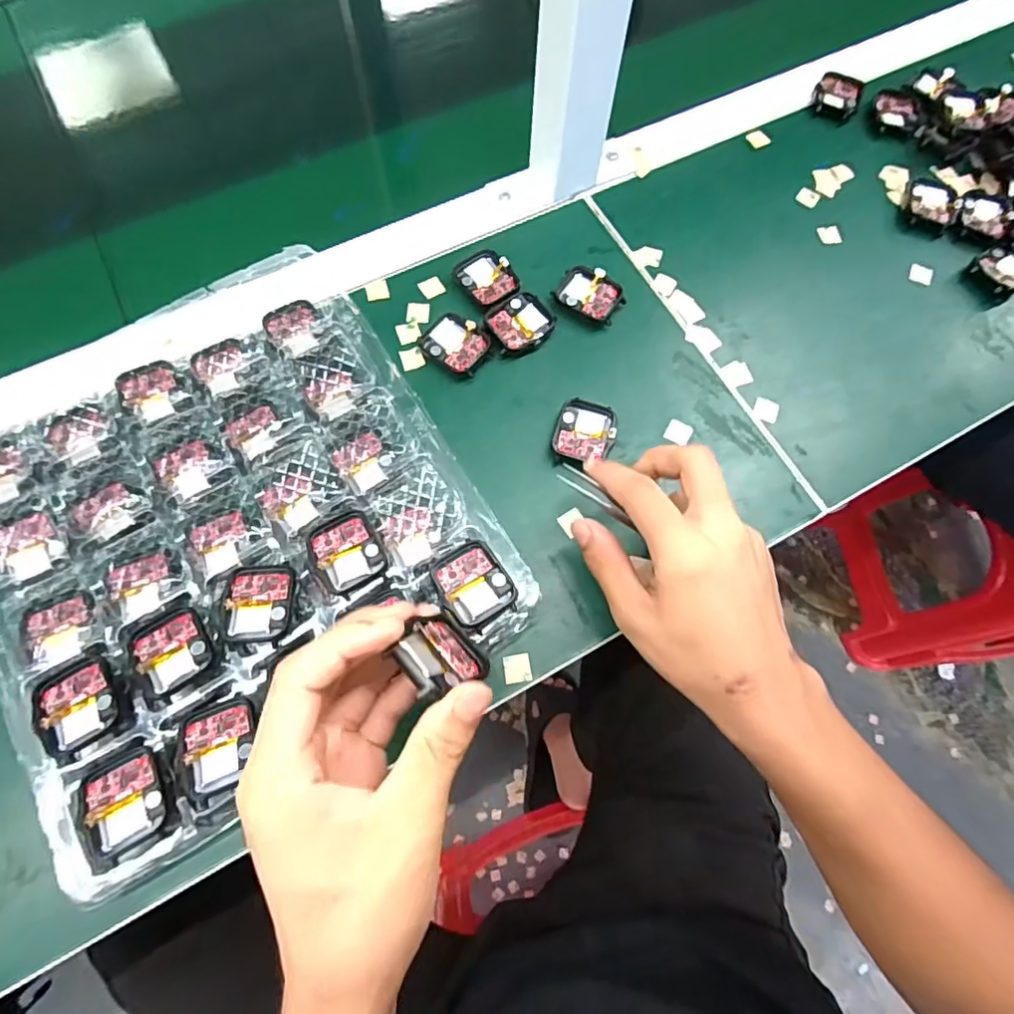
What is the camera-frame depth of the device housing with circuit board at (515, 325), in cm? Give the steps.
Opposite edges: (496, 344), (546, 307)
Real size across the line of sight ≈ 4.3 cm
Apparent size = √((546 - 496)² + (344 - 307)²) = 62 px
Focal length ≈ 560 px
Distance = focal length · real size / apparent size = 560 · 4.3 / 62 = 38.8 cm
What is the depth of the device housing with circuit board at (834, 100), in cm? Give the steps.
Opposite edges: (813, 89), (859, 103)
Real size across the line of sight ≈ 4.1 cm
Apparent size = √((859 - 813)² + (103 - 89)²) = 48 px
Distance = focal length · real size / apparent size = 560 · 4.1 / 48 = 47.8 cm
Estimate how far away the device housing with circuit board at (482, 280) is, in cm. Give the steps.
Opposite edges: (461, 290), (509, 261)
Real size across the line of sight ≈ 4.0 cm
Apparent size = √((509 - 461)² + (290 - 261)²) = 56 px
Distance = focal length · real size / apparent size = 560 · 4.0 / 56 = 40.0 cm
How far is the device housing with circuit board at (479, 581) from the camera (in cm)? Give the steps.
Opposite edges: (450, 554), (496, 618)
Real size across the line of sight ≈ 4.4 cm
Apparent size = √((496 - 450)² + (618 - 554)²) = 79 px
Distance = focal length · real size / apparent size = 560 · 4.4 / 79 = 31.2 cm
